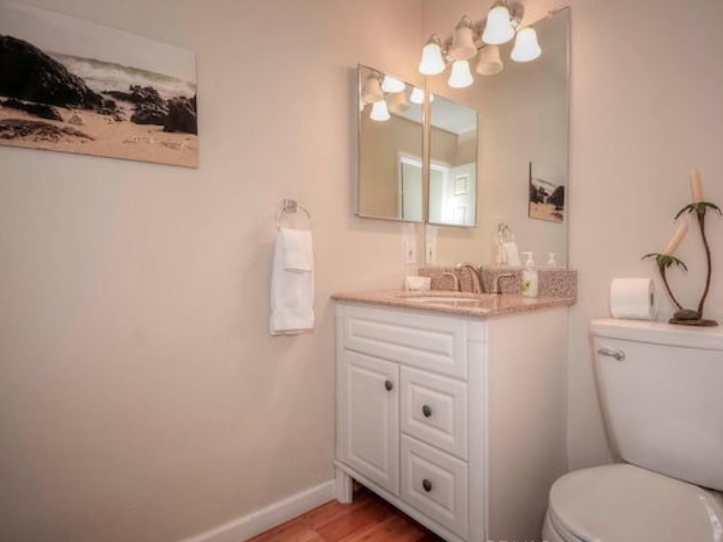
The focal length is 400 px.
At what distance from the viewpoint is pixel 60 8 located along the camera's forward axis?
118 centimetres

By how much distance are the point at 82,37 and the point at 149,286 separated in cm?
75

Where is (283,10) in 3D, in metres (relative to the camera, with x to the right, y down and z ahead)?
(-0.30, -1.03, 1.59)

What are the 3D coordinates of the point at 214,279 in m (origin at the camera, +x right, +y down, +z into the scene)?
(-0.52, 0.03, 1.45)

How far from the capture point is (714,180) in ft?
3.69

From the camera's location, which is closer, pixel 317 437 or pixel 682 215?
pixel 682 215

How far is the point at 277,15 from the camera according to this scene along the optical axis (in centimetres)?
158

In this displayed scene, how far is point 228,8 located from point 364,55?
24.4 inches

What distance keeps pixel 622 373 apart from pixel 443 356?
533mm

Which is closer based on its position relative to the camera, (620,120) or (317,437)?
(620,120)

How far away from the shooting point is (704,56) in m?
1.14

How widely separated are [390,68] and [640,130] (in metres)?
1.15

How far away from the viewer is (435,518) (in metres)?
1.31

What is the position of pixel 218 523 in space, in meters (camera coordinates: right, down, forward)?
(-0.51, 0.91, 1.47)

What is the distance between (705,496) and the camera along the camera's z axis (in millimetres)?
932

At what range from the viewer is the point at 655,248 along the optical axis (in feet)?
4.10

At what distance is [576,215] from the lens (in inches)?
57.3

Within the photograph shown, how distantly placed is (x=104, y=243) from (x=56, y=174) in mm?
218

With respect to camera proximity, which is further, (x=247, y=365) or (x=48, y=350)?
(x=247, y=365)

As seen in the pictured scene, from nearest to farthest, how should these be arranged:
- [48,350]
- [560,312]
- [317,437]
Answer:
[48,350], [560,312], [317,437]

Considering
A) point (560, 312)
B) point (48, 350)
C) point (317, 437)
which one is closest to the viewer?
point (48, 350)

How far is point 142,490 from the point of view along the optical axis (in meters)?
1.34

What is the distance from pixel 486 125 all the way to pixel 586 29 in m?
0.52
